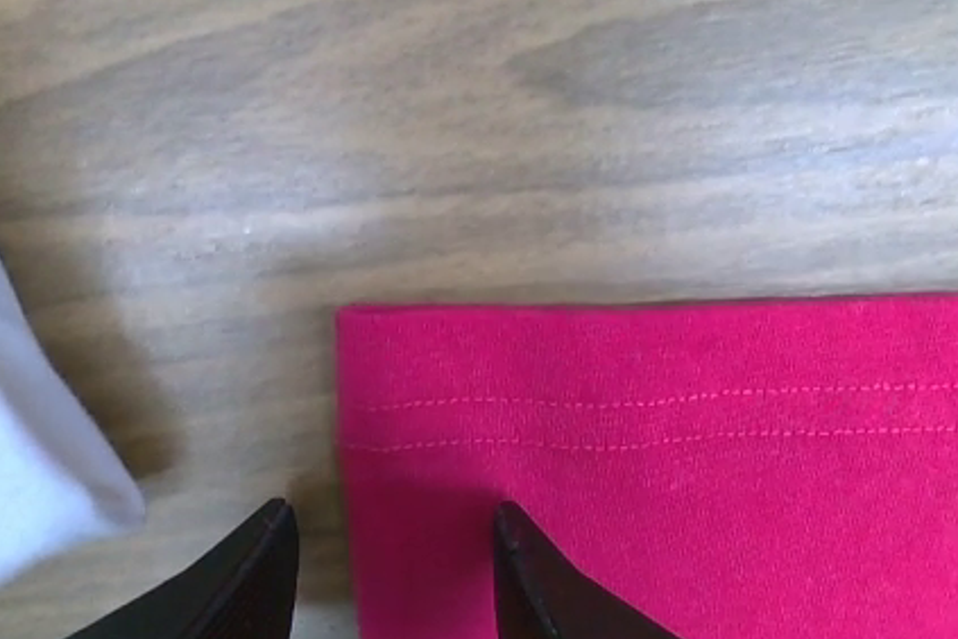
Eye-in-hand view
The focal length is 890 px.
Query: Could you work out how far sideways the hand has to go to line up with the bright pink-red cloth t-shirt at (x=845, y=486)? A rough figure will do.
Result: Right 8 centimetres.
